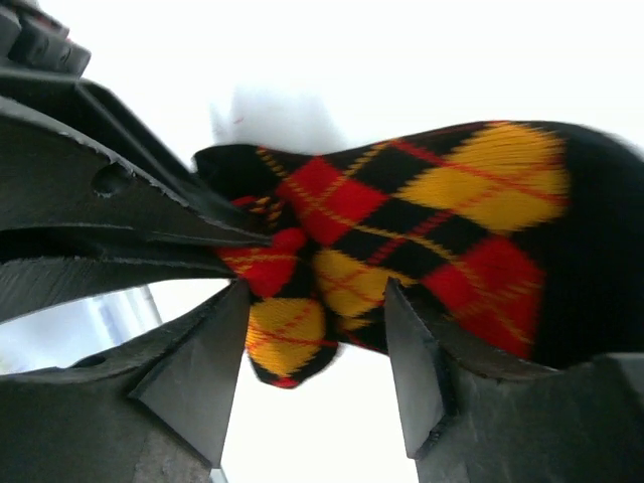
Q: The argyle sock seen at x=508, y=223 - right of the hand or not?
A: yes
